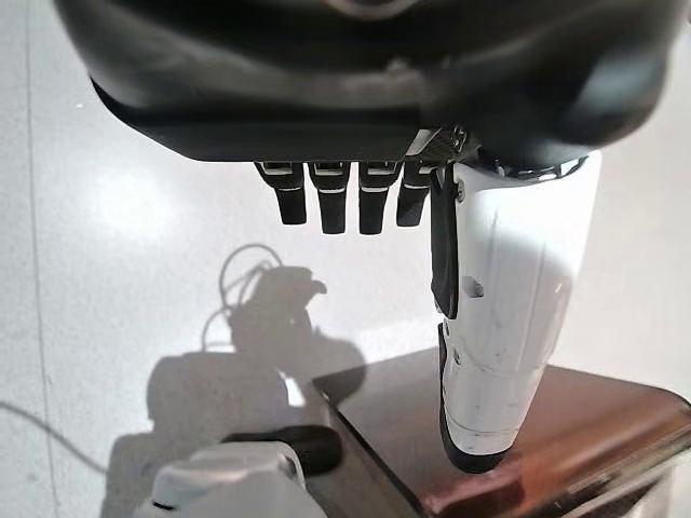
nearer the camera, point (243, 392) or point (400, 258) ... point (243, 392)
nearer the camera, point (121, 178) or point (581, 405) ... point (581, 405)
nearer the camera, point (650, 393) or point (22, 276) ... point (650, 393)
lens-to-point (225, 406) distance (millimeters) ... 507
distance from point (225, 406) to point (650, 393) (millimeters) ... 494
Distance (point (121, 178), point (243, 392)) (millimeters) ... 372
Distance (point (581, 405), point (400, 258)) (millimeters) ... 371
